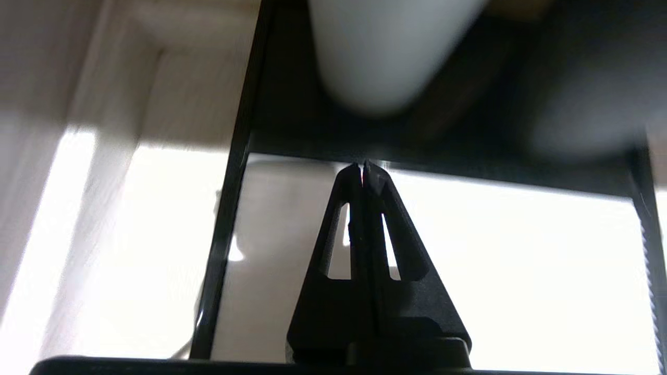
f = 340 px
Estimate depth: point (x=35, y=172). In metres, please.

0.160 m

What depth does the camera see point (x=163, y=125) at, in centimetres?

22.6 cm

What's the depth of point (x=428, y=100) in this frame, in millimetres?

187 mm

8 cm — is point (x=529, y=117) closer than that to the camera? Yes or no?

no

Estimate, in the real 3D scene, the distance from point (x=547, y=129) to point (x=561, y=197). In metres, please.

0.037 m

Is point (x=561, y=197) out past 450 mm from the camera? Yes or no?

no

